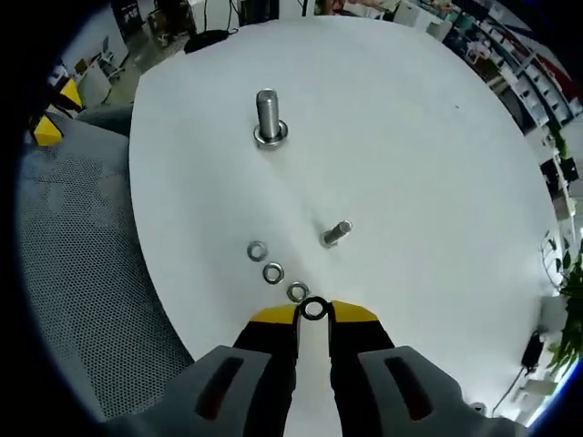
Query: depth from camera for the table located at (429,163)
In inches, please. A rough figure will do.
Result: ~9 in
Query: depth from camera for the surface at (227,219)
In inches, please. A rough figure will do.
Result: ~7 in
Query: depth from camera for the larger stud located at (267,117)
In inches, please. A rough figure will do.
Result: ~6 in
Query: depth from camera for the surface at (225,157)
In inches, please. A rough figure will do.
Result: ~8 in
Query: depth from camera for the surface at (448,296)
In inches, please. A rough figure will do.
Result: ~7 in
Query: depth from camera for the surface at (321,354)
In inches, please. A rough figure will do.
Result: ~6 in
